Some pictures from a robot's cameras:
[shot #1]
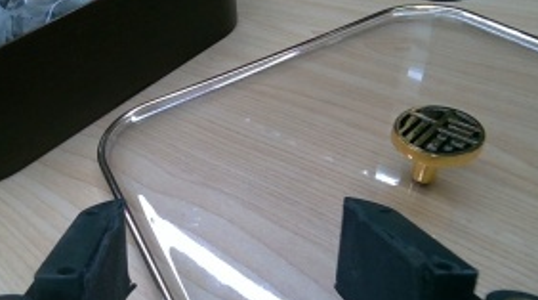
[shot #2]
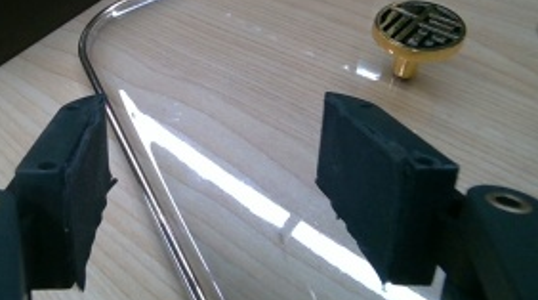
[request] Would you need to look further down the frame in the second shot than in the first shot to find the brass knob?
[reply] no
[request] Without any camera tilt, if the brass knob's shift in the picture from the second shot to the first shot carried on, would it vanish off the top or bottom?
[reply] bottom
